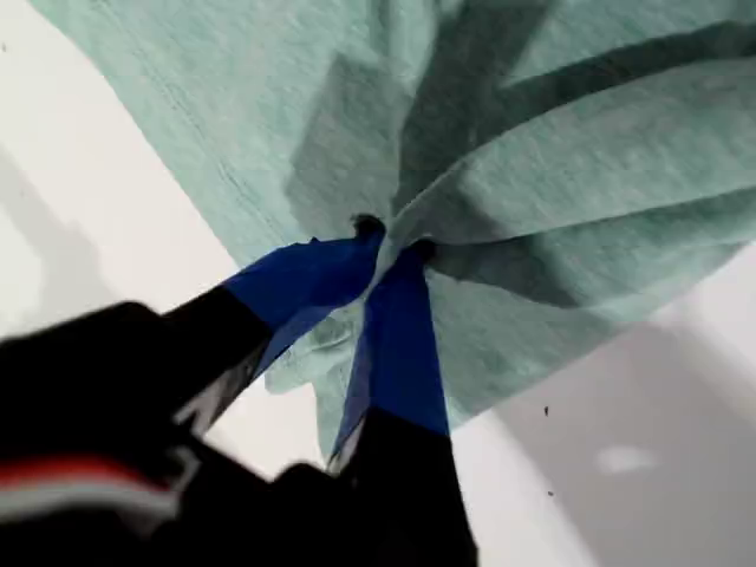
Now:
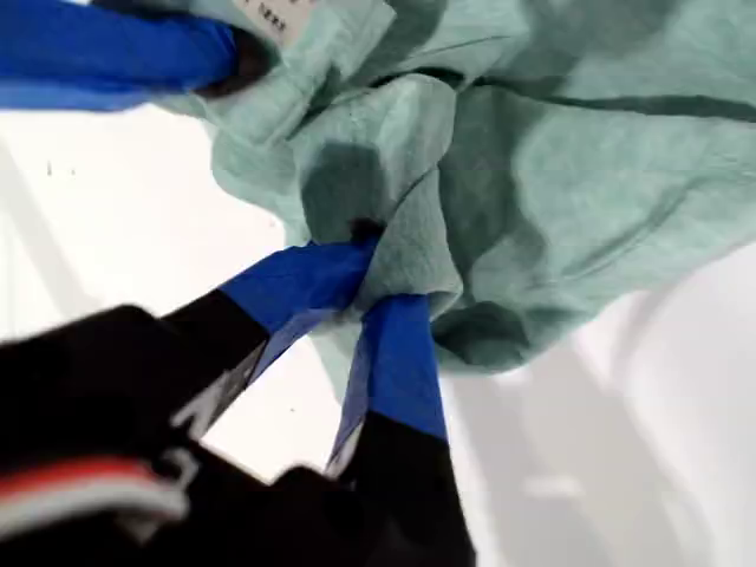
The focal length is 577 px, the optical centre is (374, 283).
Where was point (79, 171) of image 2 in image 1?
out of view
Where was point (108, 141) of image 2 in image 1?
out of view
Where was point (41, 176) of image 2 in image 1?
out of view
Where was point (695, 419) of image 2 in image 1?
out of view
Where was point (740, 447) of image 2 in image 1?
out of view
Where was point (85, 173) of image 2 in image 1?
out of view
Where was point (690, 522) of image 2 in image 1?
out of view
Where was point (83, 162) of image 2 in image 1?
out of view
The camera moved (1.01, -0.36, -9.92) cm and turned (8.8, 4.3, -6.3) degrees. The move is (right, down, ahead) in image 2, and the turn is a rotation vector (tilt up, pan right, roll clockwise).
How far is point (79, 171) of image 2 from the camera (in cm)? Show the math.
Match in image 1: out of view, so can't triangulate
Estimated depth ≈ 29.7 cm
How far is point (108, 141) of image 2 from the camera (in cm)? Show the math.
Match in image 1: out of view, so can't triangulate
Estimated depth ≈ 27.6 cm
